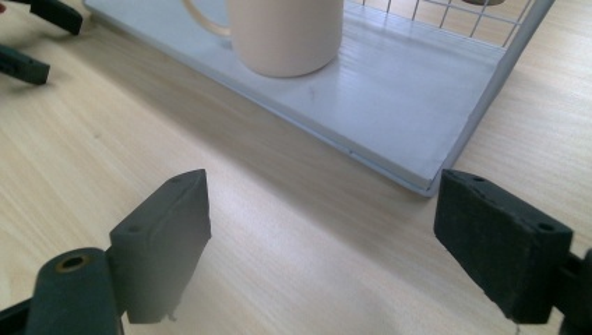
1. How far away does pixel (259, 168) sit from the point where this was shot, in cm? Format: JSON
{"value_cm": 19.5}
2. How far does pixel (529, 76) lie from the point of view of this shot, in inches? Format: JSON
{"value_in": 9.4}
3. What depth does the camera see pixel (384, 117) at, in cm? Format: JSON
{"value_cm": 19.5}
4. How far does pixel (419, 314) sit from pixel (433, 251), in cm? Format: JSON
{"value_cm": 3.3}
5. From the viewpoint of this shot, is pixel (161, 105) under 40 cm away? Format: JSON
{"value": true}
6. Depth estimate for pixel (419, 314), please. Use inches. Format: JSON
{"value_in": 5.5}
